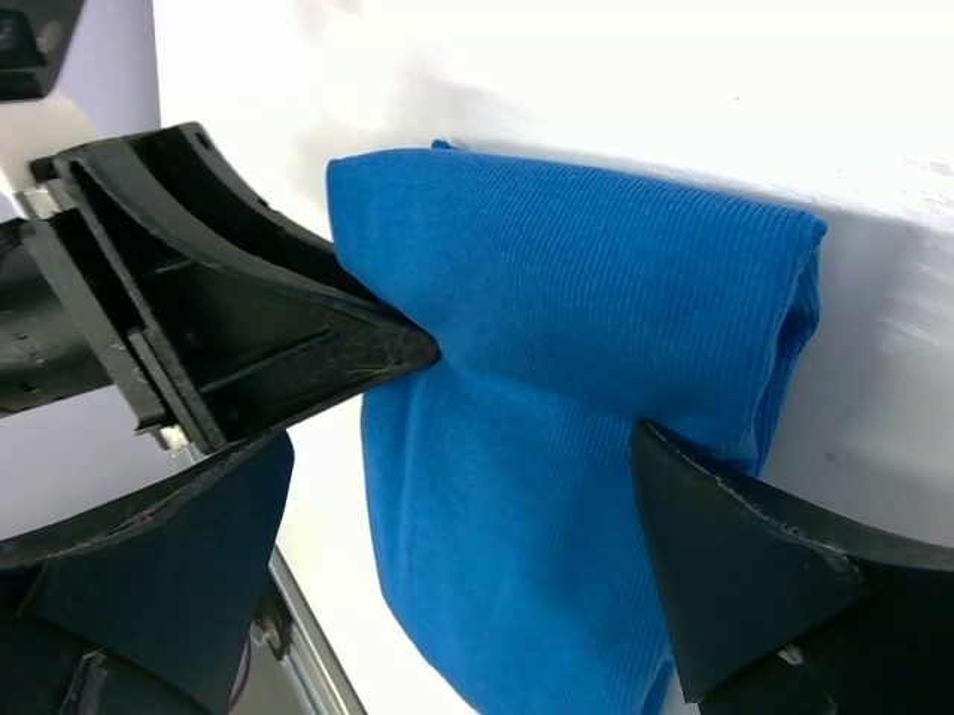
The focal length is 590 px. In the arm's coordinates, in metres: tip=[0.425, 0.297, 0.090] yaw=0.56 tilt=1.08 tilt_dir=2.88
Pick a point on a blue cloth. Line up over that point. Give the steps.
Blue cloth: at (591, 301)
Going straight down, the gripper lands at: (532, 420)
Gap right in the picture ≈ 0.028 m
Gap up in the picture ≈ 0.035 m
Picture right, in the arm's axes = (cos(yaw), sin(yaw)) = (cos(0.56), sin(0.56)) = (0.847, 0.531)
Picture up, in the arm's axes = (-sin(yaw), cos(yaw)) = (-0.531, 0.847)
Move = gap right · picture right + gap up · picture up = 0.028 · (0.847, 0.531) + 0.035 · (-0.531, 0.847) = (0.005, 0.045) m
Goal = tip + move = (0.425, 0.297) + (0.005, 0.045) = (0.430, 0.342) m
Length of the move = √(0.005² + 0.045²) = 0.045 m
Lined up before the move (within 0.02 m)? 0.045 ≥ 0.02, so no
